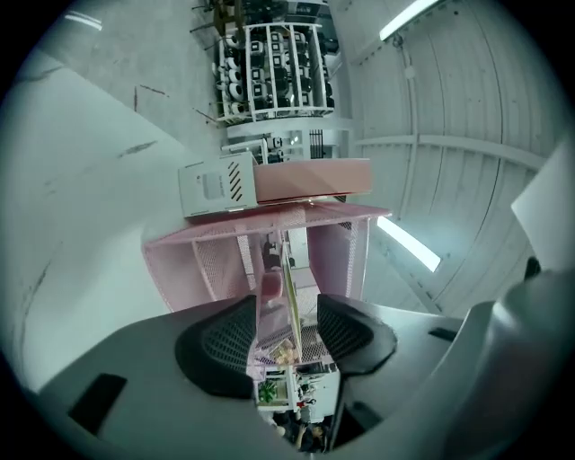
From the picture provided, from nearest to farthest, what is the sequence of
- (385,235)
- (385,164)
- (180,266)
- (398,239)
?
(180,266), (398,239), (385,164), (385,235)

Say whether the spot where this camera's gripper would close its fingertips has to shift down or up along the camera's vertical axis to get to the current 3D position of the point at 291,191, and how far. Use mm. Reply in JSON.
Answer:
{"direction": "up", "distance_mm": 113}

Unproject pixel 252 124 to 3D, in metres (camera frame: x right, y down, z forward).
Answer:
(-0.735, -2.133, 2.297)

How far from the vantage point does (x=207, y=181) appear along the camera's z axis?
0.610ft

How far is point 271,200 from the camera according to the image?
0.213 metres

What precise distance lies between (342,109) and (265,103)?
1.773 metres

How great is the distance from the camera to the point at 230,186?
0.622 ft

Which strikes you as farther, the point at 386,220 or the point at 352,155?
the point at 352,155

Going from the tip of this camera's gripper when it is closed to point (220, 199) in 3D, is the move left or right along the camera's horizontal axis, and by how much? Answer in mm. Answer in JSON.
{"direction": "left", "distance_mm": 112}

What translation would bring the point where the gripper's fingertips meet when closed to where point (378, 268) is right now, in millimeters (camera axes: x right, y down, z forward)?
(2028, 821, 2562)

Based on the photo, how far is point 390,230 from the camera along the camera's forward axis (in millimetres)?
1772

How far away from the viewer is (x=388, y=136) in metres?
1.804

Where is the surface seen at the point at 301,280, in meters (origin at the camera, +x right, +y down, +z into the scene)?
(0.359, 1.410, 3.576)

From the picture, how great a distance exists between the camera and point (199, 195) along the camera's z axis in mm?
189

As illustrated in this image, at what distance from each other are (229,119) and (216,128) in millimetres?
330

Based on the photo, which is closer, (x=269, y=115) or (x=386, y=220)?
(x=386, y=220)

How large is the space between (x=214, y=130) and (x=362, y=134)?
9.930 ft

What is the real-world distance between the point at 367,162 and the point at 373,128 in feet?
10.347

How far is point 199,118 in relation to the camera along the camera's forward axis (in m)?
1.301

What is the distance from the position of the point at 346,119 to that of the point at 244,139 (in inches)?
94.90

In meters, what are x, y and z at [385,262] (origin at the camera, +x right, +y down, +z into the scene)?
(1.815, 0.622, 2.175)

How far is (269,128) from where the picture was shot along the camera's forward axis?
2381 millimetres

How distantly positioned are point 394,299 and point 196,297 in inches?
129.17

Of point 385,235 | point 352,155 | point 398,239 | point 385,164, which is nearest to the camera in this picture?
point 398,239

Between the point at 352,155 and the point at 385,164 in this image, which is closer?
the point at 385,164

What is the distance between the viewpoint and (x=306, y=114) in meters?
2.252

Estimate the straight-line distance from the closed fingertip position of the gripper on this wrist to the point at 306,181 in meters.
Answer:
0.162
